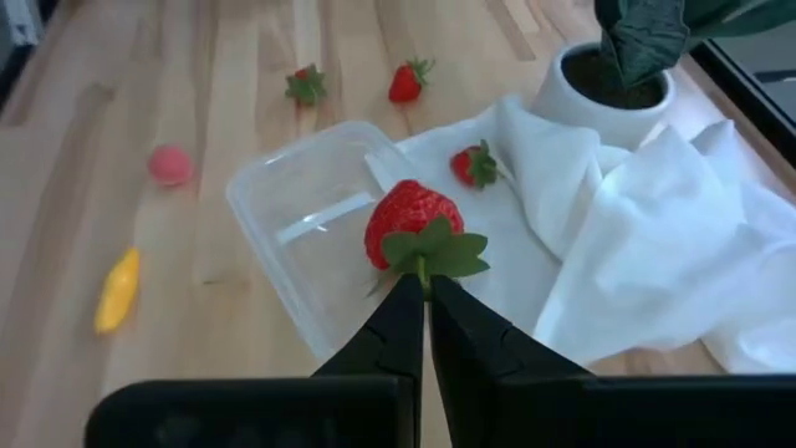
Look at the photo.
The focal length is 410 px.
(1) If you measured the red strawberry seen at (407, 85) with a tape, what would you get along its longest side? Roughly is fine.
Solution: 0.05 meters
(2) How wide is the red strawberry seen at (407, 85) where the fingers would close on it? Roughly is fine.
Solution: 0.03 meters
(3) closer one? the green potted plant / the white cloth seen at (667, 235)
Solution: the white cloth
